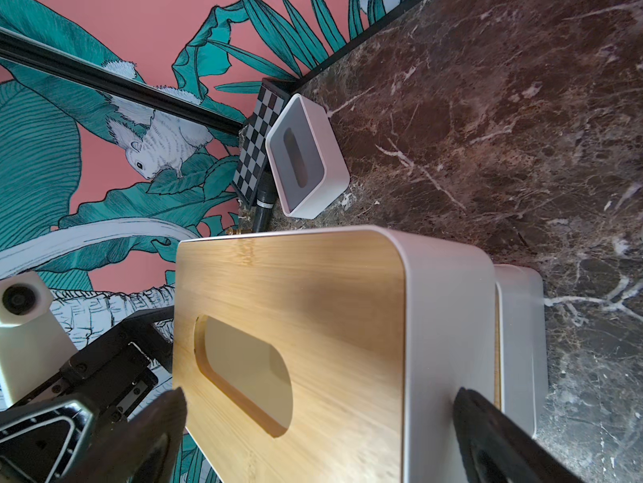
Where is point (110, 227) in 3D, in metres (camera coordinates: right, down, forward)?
(-0.469, -0.028, 0.591)

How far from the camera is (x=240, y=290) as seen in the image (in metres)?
0.14

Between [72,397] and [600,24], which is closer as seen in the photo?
[72,397]

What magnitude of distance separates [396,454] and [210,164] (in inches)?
31.59

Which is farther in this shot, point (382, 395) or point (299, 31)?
point (299, 31)

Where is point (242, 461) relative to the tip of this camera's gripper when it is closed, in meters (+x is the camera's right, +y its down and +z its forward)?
(-0.039, 0.052, 0.040)

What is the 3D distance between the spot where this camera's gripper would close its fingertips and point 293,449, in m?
0.03

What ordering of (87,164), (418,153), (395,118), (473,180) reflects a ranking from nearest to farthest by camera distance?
(473,180) < (418,153) < (395,118) < (87,164)

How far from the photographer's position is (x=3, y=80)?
491 millimetres

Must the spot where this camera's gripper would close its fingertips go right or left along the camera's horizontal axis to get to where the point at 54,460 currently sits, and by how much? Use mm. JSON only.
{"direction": "left", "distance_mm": 147}

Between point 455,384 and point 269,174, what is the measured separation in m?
0.54

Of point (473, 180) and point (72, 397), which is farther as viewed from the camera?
point (473, 180)

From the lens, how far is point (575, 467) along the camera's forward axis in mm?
252

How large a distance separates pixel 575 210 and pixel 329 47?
0.45 metres

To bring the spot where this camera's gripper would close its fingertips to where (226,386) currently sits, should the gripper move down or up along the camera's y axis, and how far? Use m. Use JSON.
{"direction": "down", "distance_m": 0.029}

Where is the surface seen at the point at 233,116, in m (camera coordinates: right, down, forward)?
(-0.249, -0.325, 0.762)

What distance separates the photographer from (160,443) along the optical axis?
0.257 ft

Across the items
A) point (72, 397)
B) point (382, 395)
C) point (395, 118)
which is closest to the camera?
point (382, 395)

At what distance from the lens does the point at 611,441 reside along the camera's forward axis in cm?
23.8

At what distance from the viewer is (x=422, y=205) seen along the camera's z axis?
372mm

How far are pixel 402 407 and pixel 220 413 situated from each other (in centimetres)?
12.2

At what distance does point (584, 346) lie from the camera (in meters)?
0.25

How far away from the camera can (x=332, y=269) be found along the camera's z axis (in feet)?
0.32

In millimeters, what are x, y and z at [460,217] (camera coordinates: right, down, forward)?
(171, -26, 337)

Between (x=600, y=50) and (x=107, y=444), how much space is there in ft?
1.39

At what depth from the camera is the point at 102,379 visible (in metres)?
0.21

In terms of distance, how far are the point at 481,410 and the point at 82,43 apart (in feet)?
2.52
